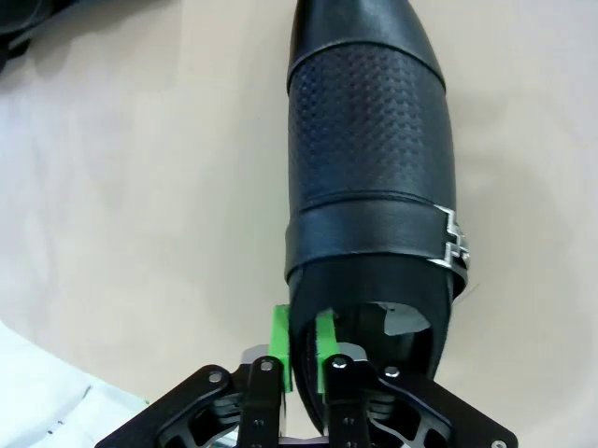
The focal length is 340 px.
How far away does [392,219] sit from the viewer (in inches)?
4.32

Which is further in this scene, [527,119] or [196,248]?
[196,248]

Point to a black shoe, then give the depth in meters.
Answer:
[369, 169], 0.114 meters

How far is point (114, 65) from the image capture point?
0.22 m

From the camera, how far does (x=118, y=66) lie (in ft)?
0.73

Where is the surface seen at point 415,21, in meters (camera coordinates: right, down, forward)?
(0.055, -0.100, 0.133)

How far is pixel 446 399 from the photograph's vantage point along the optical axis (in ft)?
0.26

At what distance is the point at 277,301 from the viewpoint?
240 millimetres

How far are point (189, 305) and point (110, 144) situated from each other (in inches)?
5.89

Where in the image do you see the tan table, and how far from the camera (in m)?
[140, 206], 0.251 m

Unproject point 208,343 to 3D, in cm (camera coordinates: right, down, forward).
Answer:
(-7.7, 9.6, 27.1)

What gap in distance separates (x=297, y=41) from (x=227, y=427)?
15.9 centimetres

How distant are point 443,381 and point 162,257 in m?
0.24

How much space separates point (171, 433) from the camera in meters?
0.08

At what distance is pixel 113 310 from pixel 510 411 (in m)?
0.38

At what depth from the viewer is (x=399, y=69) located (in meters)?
0.12

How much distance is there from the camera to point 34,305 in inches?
13.80

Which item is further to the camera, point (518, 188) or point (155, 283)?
point (155, 283)

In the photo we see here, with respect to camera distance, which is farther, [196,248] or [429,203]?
[196,248]
